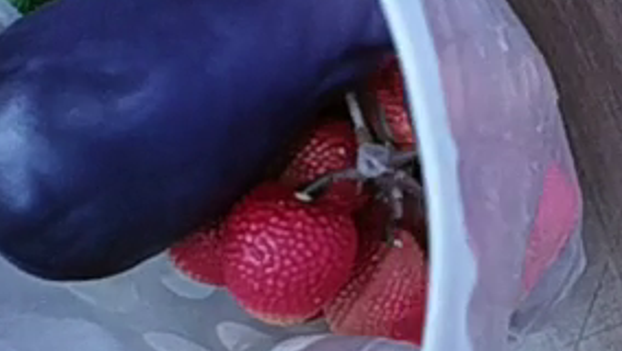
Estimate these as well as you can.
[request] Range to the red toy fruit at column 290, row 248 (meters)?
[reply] 0.196 m.
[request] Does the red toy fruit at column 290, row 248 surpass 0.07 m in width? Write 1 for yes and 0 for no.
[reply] 0
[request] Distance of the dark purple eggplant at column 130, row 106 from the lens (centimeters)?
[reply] 16.0 cm.
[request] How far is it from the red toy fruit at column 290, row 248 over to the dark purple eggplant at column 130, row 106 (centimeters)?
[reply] 5.9 cm.
